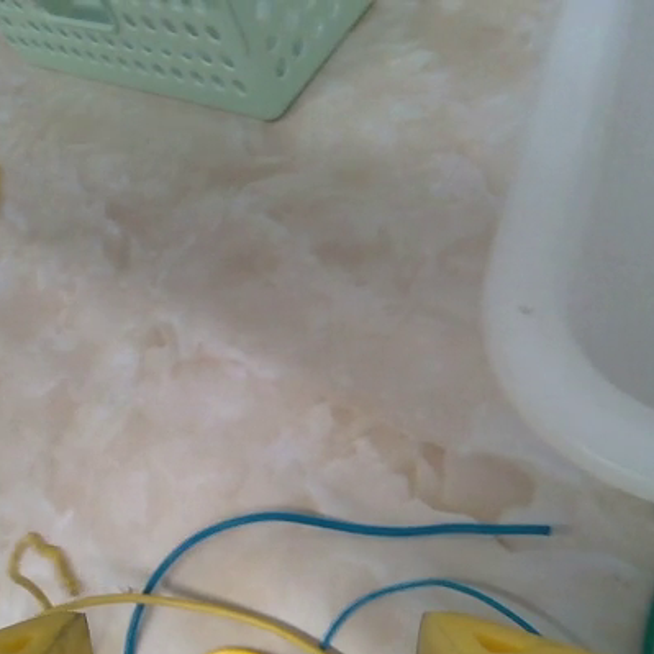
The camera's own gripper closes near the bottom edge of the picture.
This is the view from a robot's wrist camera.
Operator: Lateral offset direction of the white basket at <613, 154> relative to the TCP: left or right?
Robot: The white basket at <613, 154>? right.
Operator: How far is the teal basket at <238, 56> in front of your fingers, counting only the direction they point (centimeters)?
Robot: About 25.9 centimeters along the axis.
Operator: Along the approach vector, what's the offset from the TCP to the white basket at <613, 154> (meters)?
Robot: That'd be 0.075 meters.
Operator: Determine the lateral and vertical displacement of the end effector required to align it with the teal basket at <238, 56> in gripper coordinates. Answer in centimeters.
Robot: Move 0.5 centimeters left and 8.6 centimeters up.
